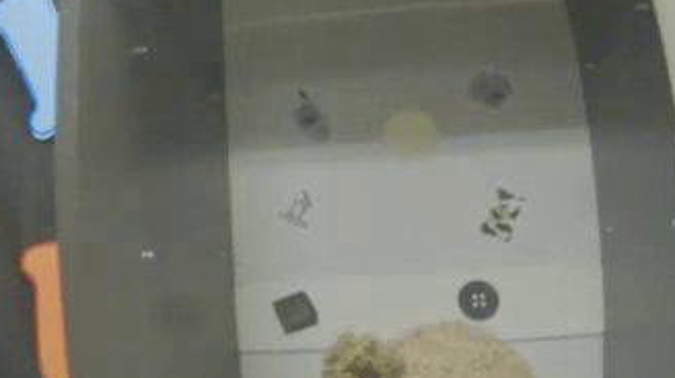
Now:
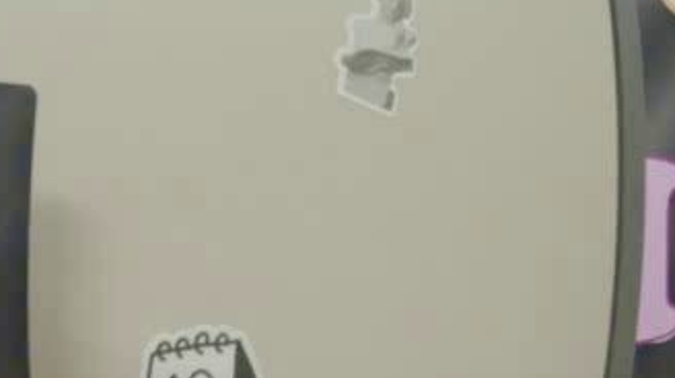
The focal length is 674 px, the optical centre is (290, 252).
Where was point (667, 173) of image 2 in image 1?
out of view
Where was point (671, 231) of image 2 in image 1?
out of view
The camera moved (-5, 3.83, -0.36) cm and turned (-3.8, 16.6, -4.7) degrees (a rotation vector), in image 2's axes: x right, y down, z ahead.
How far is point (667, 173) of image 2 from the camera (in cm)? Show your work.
Same point in image 1: out of view, so can't triangulate
Depth by eye ≈ 89.6 cm
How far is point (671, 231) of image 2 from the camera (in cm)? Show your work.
Same point in image 1: out of view, so can't triangulate
Depth by eye ≈ 90.9 cm
